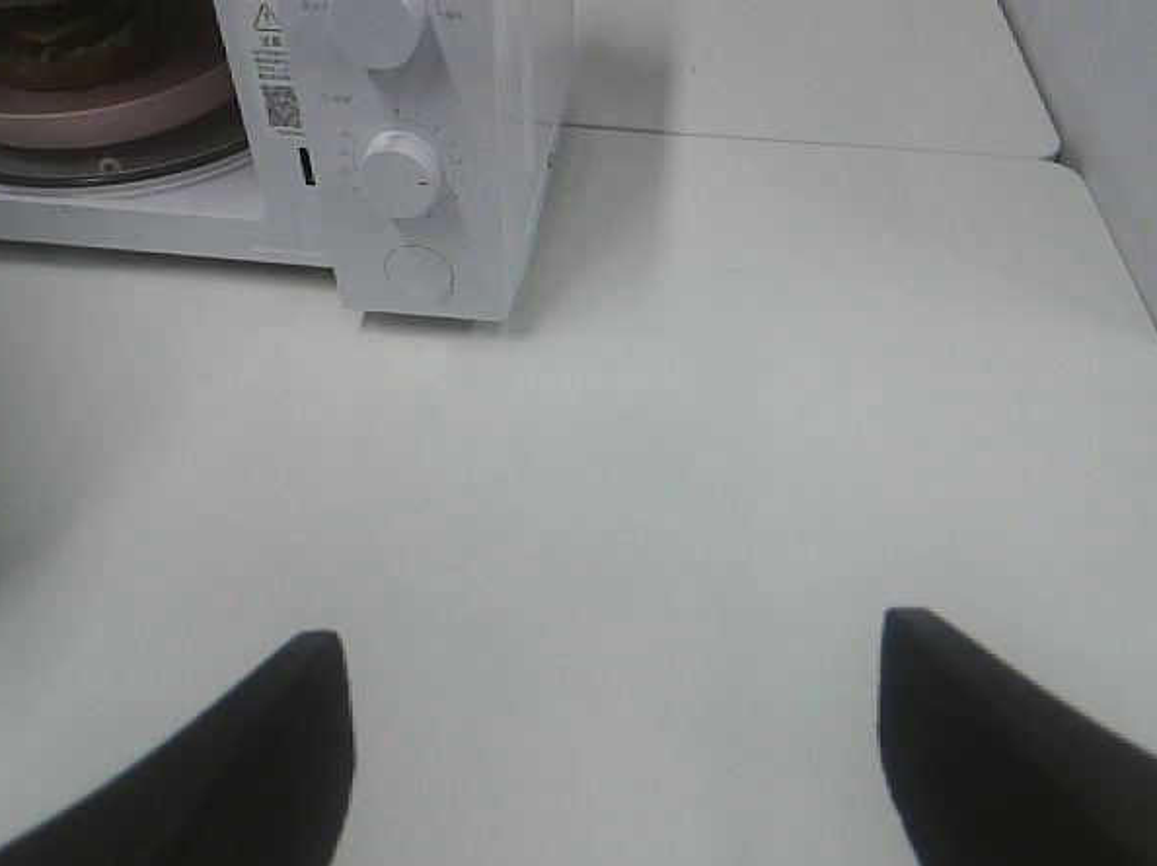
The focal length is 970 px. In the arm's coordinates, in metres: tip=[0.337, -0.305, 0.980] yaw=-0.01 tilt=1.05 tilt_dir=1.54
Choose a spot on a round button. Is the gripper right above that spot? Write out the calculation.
Round button: pixel (421, 273)
Going straight down, the gripper lands: below the image
Error right in the image ≈ -0.078 m
Error up in the image ≈ 0.330 m
Image right, in the arm's axes = (cos(yaw), sin(yaw)) = (cos(-0.01), sin(-0.01)) = (1.000, -0.010)
Image up, in the arm's axes = (-sin(yaw), cos(yaw)) = (0.010, 1.000)
Move = error right × image right + error up × image up = -0.078 × (1.000, -0.010) + 0.330 × (0.010, 1.000) = (-0.075, 0.331) m
Goal = tip + move = (0.337, -0.305) + (-0.075, 0.331) = (0.262, 0.026) m
Distance to move = √((-0.075)² + 0.331²) = 0.339 m
Lined up (within 0.02 m)? 0.339 ≥ 0.02, so no
